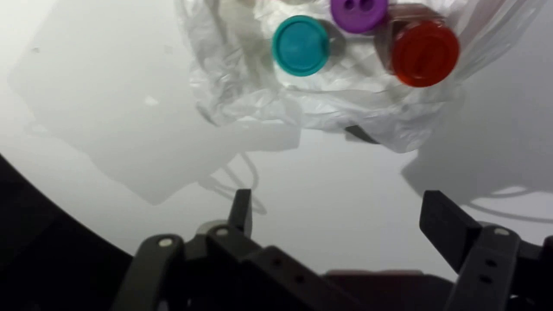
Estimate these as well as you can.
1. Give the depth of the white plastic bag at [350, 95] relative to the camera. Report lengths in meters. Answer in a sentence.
The depth of the white plastic bag at [350, 95] is 0.322 m.
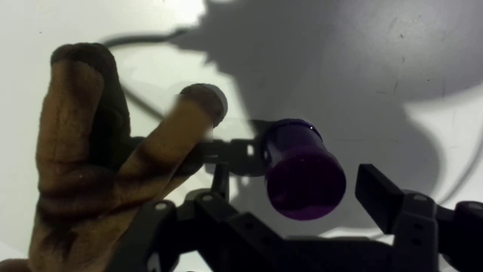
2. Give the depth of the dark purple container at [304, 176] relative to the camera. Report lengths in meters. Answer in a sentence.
The depth of the dark purple container at [304, 176] is 0.154 m.
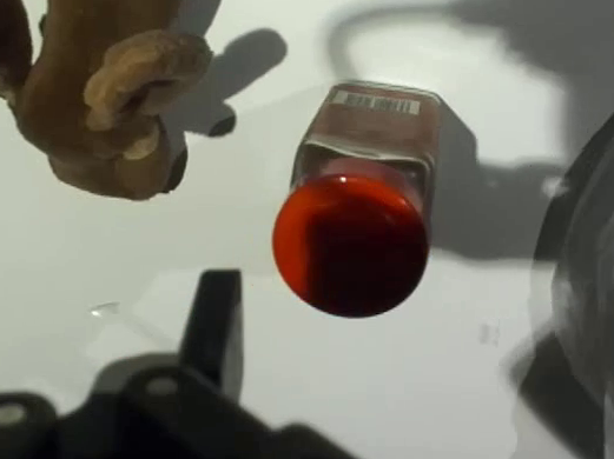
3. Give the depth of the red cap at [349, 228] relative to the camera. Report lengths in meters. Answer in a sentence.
The depth of the red cap at [349, 228] is 0.238 m.
